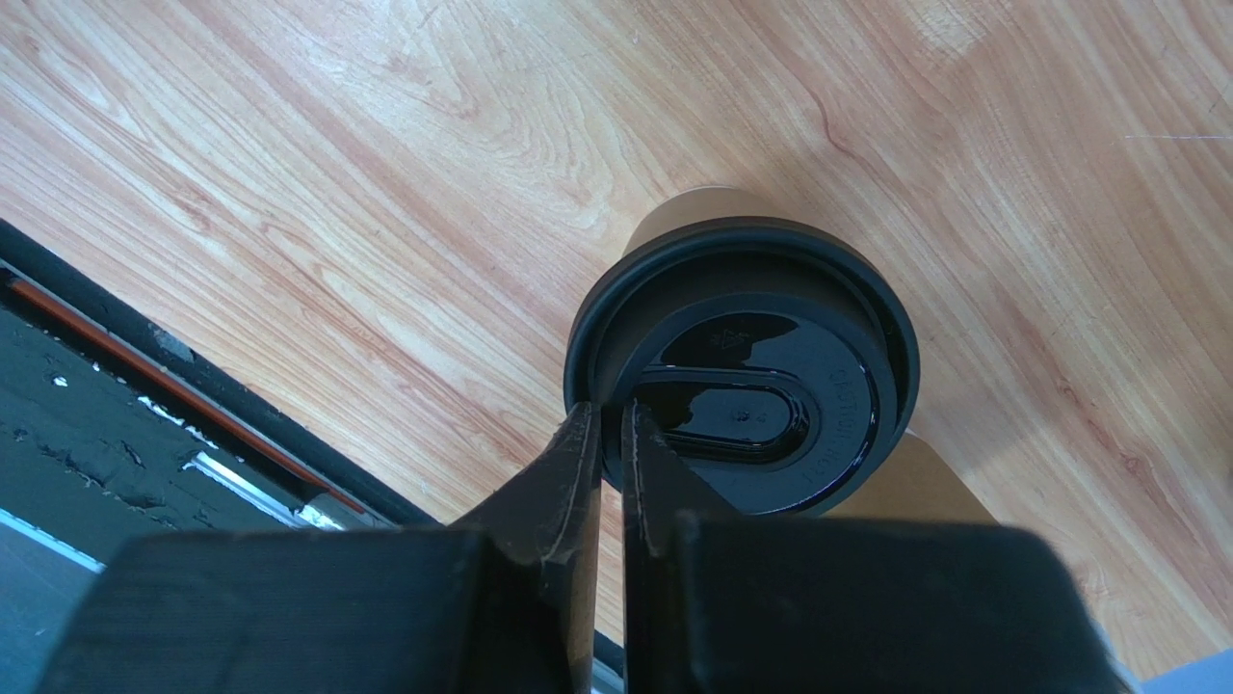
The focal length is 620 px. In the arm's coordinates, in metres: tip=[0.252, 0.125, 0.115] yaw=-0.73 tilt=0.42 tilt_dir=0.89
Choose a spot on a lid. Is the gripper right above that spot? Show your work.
Lid: at (743, 329)
Spot straight below the gripper: (615, 270)
Error right in the image ≈ 0.031 m
Error up in the image ≈ 0.024 m, ignoring height (the point only appears below the landing spot because of the viewpoint)
Image right, in the arm's axes = (cos(yaw), sin(yaw)) = (cos(-0.73), sin(-0.73)) = (0.745, -0.667)
Image up, in the arm's axes = (-sin(yaw), cos(yaw)) = (0.667, 0.745)
Move = error right × image right + error up × image up = 0.031 × (0.745, -0.667) + 0.024 × (0.667, 0.745) = (0.039, -0.003) m
Target = tip + move = (0.252, 0.125) + (0.039, -0.003) = (0.291, 0.122) m
Length of the move = √(0.039² + (-0.003)²) = 0.039 m
Lined up (within 0.02 m)? 0.039 ≥ 0.02, so no
